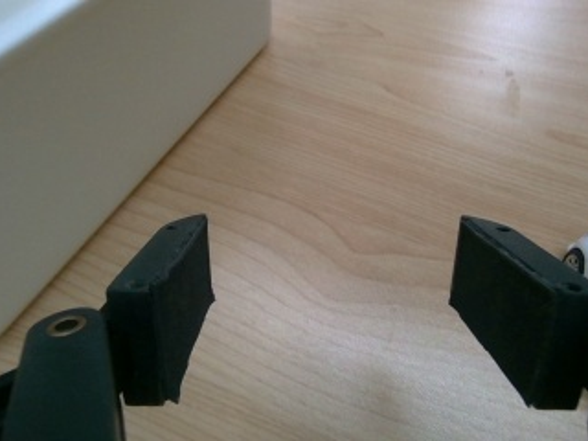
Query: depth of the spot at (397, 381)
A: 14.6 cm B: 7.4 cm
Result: A
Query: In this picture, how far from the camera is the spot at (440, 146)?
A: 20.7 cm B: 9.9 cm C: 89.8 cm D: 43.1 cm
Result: A
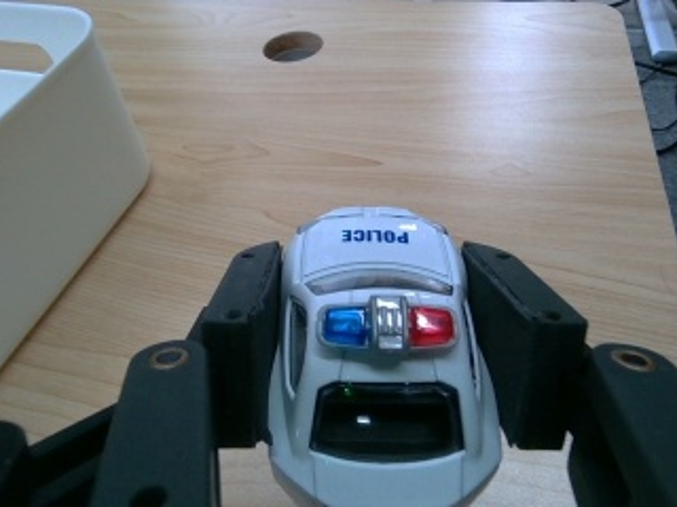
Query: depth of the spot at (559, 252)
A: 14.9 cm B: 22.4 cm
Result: B
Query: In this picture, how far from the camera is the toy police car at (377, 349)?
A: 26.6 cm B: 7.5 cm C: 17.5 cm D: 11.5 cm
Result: B
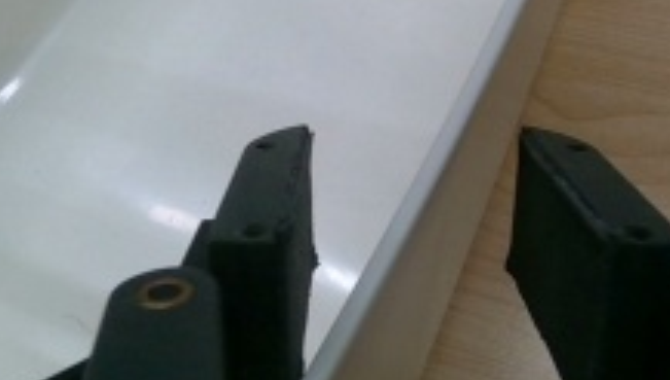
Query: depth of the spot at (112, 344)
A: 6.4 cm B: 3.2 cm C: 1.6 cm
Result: A
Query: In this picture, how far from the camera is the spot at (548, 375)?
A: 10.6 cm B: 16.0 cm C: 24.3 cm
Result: B
